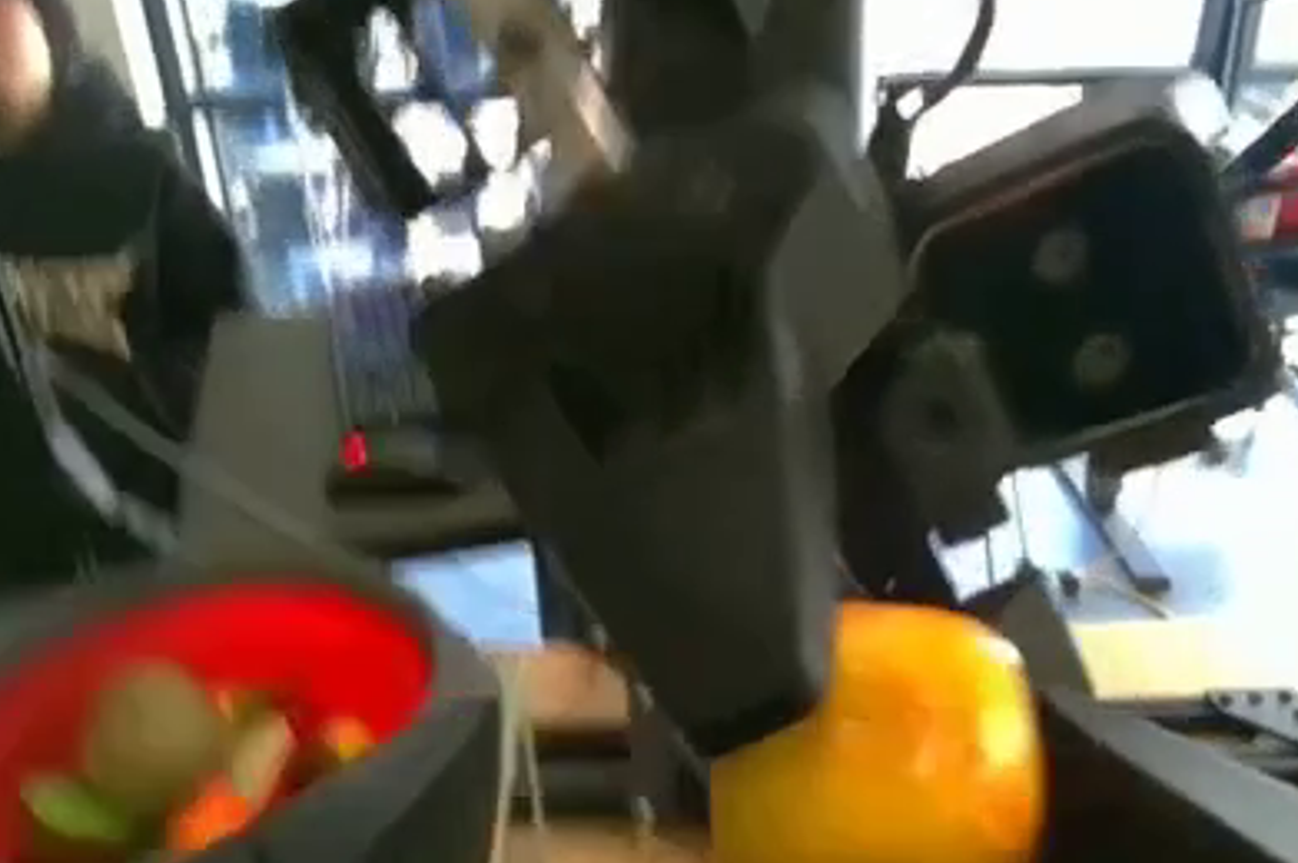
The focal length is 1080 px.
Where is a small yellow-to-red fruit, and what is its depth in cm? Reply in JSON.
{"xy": [874, 811], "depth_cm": 8.7}
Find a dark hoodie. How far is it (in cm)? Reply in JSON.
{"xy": [121, 263], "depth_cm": 134.7}
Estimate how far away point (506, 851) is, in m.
0.636
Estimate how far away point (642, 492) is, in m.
0.102
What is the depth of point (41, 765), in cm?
42.2
